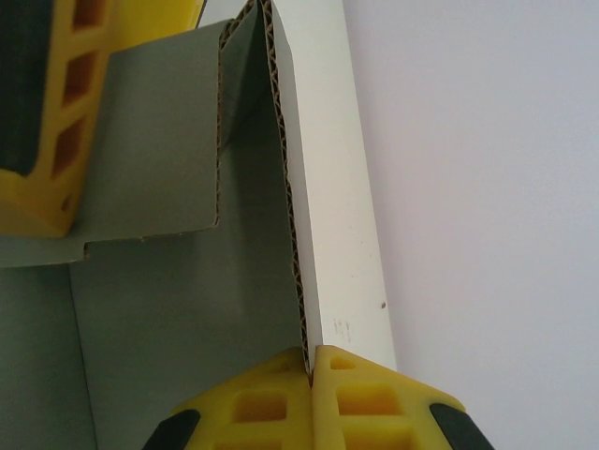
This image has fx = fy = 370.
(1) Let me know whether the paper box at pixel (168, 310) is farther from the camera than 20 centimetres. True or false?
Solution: False.
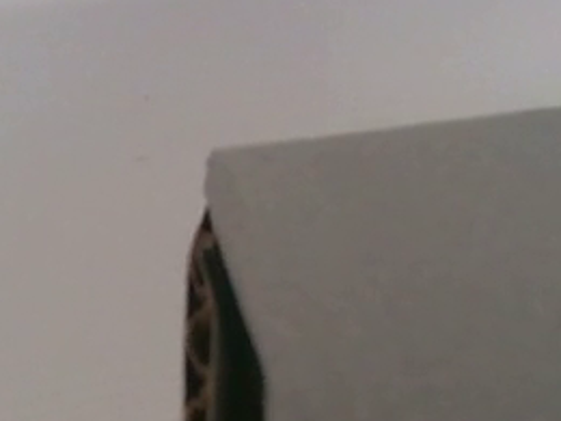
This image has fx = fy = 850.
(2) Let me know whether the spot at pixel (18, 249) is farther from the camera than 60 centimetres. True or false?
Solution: False.
